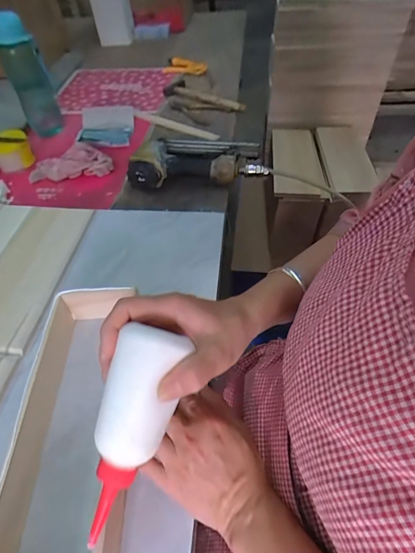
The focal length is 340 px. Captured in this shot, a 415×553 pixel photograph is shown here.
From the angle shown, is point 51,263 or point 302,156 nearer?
point 51,263

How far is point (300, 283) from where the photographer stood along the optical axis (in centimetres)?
36.5

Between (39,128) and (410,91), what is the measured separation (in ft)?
6.867

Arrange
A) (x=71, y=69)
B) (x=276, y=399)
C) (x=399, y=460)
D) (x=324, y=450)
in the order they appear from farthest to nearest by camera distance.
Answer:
(x=71, y=69) > (x=276, y=399) > (x=324, y=450) > (x=399, y=460)

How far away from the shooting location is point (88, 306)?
0.438m

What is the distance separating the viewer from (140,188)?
2.069 feet

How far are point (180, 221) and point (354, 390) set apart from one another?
17.82 inches

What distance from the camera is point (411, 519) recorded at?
0.141 meters

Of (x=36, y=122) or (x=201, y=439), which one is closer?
(x=201, y=439)

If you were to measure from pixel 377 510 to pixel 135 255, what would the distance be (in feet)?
1.467

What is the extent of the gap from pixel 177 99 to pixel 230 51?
293 millimetres

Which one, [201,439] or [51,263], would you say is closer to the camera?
[201,439]

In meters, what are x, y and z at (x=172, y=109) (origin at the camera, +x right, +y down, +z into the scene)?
(-0.089, -0.422, 0.852)

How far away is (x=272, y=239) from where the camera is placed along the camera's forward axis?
863 mm

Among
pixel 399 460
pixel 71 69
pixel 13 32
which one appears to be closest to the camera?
pixel 399 460

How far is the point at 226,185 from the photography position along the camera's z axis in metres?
0.619

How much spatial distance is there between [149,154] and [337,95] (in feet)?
1.858

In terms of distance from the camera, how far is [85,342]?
43.6cm

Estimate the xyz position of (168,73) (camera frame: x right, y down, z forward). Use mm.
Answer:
(-115, -595, 987)

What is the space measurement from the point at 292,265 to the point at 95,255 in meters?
0.308

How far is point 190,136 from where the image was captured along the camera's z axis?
74.6 centimetres

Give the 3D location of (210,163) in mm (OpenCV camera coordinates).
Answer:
(5, -205, 619)

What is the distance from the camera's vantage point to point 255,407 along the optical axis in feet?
1.280
